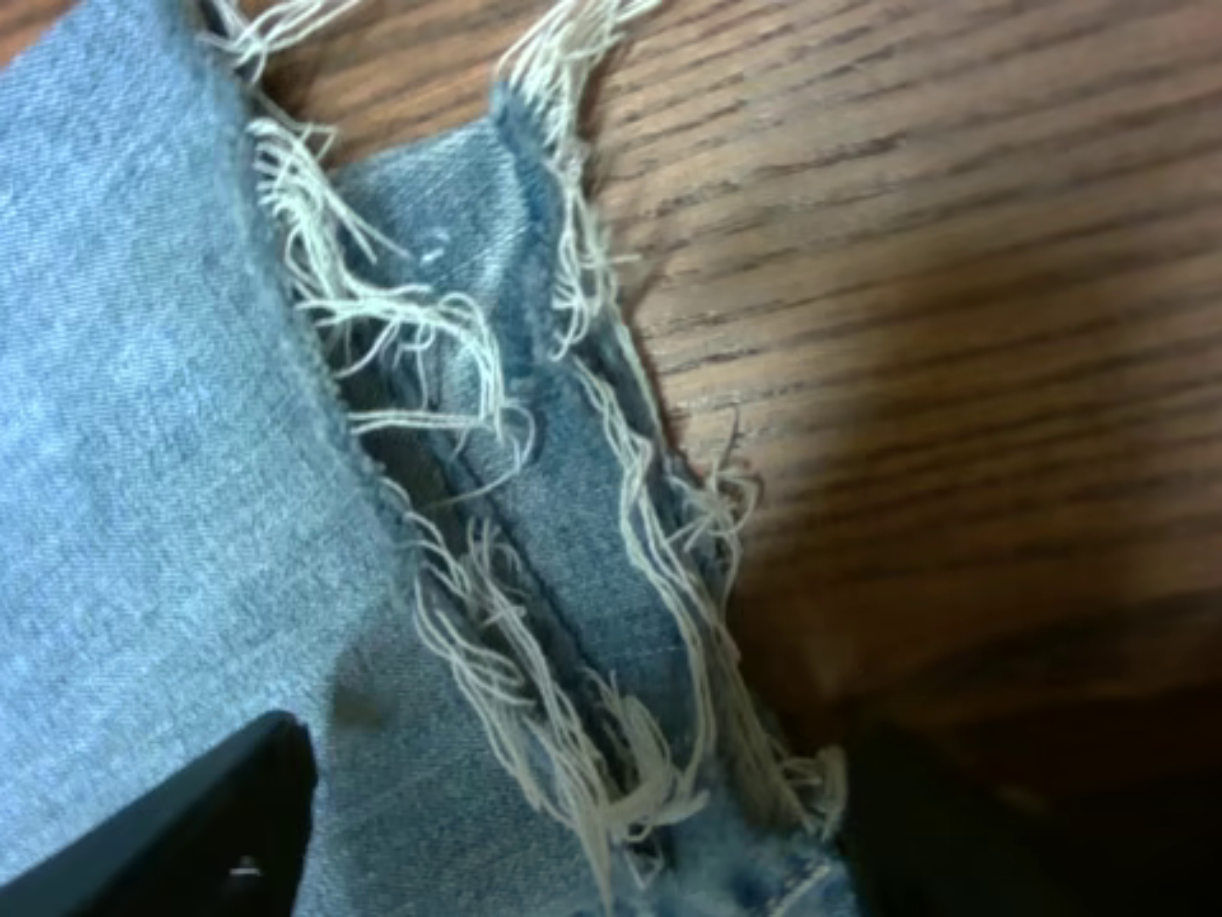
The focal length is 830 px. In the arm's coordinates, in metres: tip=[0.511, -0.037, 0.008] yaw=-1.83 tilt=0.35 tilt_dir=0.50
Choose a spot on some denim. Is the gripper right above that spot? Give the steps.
Denim: pixel (98, 561)
Going straight down, the gripper lands at: (571, 758)
Error right in the picture ≈ -0.074 m
Error up in the picture ≈ 0.014 m
Picture right, in the arm's axes = (cos(yaw), sin(yaw)) = (cos(-1.83), sin(-1.83)) = (-0.256, -0.967)
Picture up, in the arm's axes = (-sin(yaw), cos(yaw)) = (0.967, -0.256)
Move = error right * picture right + error up * picture up = -0.074 * (-0.256, -0.967) + 0.014 * (0.967, -0.256) = (0.032, 0.068) m
Target = tip + move = (0.511, -0.037) + (0.032, 0.068) = (0.543, 0.031) m
Length of the move = sqrt(0.032^2 + 0.068^2) = 0.075 m
Lined up (within 0.02 m)? 0.075 >= 0.02, so no
